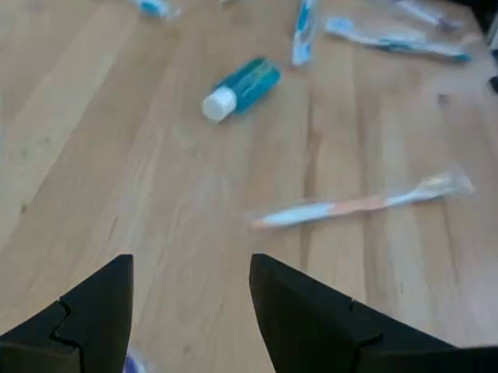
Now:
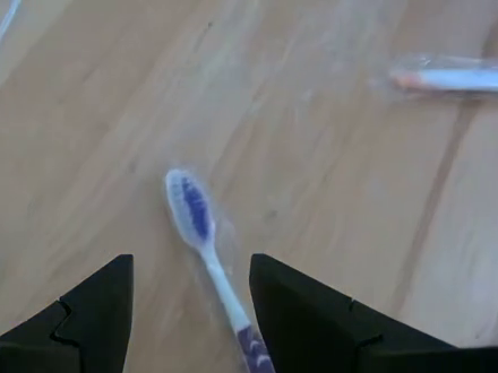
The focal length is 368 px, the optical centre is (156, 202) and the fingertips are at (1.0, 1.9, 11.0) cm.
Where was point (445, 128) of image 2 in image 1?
[295, 250]
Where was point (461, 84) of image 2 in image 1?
[297, 219]
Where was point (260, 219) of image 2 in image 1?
[179, 354]
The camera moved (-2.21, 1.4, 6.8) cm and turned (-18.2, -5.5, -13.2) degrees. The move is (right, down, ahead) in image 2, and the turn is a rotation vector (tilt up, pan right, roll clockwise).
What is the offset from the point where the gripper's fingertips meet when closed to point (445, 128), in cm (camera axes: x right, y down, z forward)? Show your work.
Same point in image 1: (295, 250)
Lens distortion: small
With the camera's turn undone = (295, 250) rotated by (18.2, 5.5, 13.2) degrees = (334, 169)
Parallax in x = 334 - 445 = -111 px
Pixels from centre = 334 - 156 = 178 px
Depth = (focal length * move right - pixels from centre * move ahead) / parallax = (368 * (-2.21) - 178 * 6.8) / (-111) = (-813.28 - 1210.4) / (-111) = -2023.68 / (-111) = 18.2 cm
Right of the camera ≈ 14.5 cm
Down from the camera ≈ -3.7 cm
From the fingertips = (right, down, depth) - fingertips = (14.5, -3.7, 18.2) - (1.0, 1.9, 11.0) = (13.5, -5.6, 7.2) cm
Is that point where the fingertips would close? no
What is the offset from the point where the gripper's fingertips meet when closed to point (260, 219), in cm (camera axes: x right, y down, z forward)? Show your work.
Same point in image 1: (179, 354)
Lens distortion: small
With the camera's turn undone = (179, 354) rotated by (18.2, 5.5, 13.2) degrees = (192, 236)
Parallax in x = 192 - 260 = -68 px
Pixels from centre = 192 - 156 = 36 px
Depth = (focal length * move right - pixels from centre * move ahead) / parallax = (368 * (-2.21) - 36 * 6.8) / (-68) = (-813.28 - 244.8) / (-68) = -1058.08 / (-68) = 15.6 cm
Right of the camera = (x - centre x) * depth / focal length = (260 - 156) * 15.6 / 368 = 4.4 cm
Down from the camera = (y - centre y) * depth / focal length = (219 - 202) * 15.6 / 368 = 0.7 cm
From the fingertips = (right, down, depth) - fingertips = (4.4, 0.7, 15.6) - (1.0, 1.9, 11.0) = (3.4, -1.2, 4.6) cm
Is that point where the fingertips would close? no
